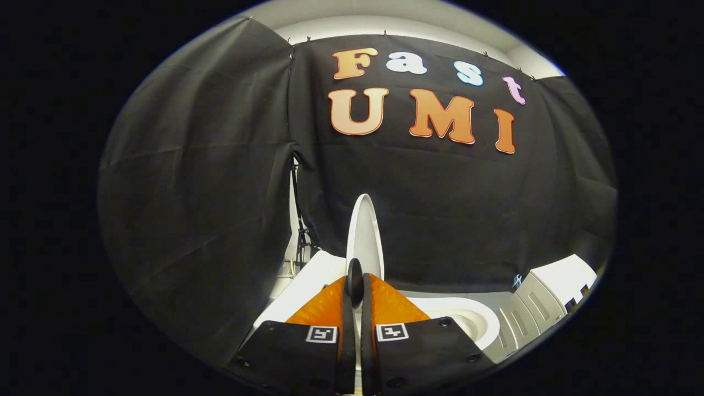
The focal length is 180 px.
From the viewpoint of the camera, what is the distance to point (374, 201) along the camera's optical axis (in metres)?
1.145

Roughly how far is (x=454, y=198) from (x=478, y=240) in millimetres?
418

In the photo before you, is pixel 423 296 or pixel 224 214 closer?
pixel 224 214

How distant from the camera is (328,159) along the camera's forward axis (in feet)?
3.709

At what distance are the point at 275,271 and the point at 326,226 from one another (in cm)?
55.7

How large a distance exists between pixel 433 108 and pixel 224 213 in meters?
1.263

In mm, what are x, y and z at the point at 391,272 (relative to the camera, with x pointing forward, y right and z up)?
(1316, 269, -606)

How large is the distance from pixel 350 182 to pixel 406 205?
1.297 ft

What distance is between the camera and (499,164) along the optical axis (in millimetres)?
859

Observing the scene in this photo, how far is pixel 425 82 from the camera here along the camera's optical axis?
804mm

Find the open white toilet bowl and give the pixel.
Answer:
[467, 321]

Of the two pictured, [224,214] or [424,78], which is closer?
[224,214]

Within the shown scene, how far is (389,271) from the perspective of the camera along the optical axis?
132.0 centimetres

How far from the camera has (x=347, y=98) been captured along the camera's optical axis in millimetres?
940

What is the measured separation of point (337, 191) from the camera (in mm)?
1206

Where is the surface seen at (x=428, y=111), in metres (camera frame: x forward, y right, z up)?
(0.871, 0.419, 0.634)

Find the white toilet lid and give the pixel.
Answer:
(364,231)

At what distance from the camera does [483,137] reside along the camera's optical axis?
2.752 ft

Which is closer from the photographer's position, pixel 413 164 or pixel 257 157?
pixel 257 157
